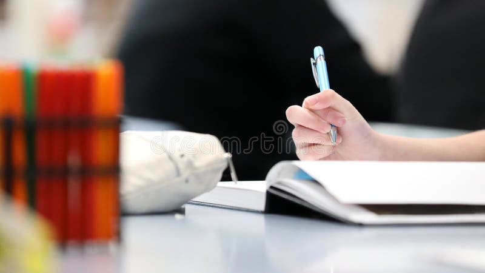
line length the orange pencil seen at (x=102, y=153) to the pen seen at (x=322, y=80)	50 cm
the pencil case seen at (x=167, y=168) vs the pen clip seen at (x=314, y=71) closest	the pencil case
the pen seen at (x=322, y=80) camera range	127 cm
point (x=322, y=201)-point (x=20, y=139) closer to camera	point (x=20, y=139)
